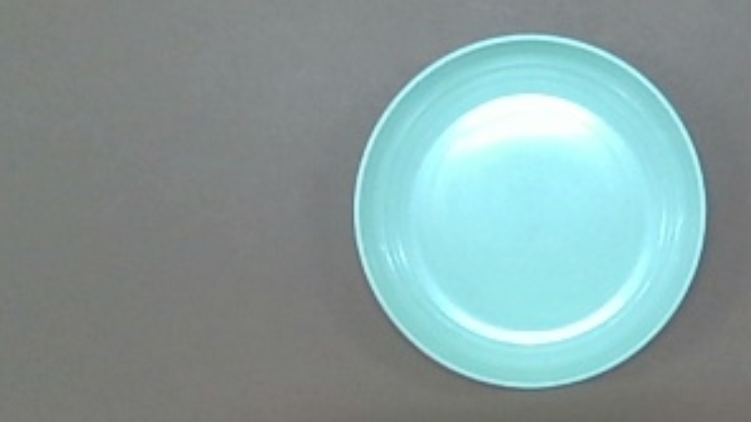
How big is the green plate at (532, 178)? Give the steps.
True size ≈ 19.6 cm
Edges: (529, 36), (529, 387)
Apparent size = 387 - 36 = 351 px
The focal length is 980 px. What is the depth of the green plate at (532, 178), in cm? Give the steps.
Distance = focal length × true size / apparent size = 980 × 19.6 / 351 = 54.7 cm
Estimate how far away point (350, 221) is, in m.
0.57
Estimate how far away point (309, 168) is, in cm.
57.0
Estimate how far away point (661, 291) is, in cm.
56.2
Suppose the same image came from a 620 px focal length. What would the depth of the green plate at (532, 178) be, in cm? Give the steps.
Distance = focal length × true size / apparent size = 620 × 19.6 / 351 = 34.6 cm
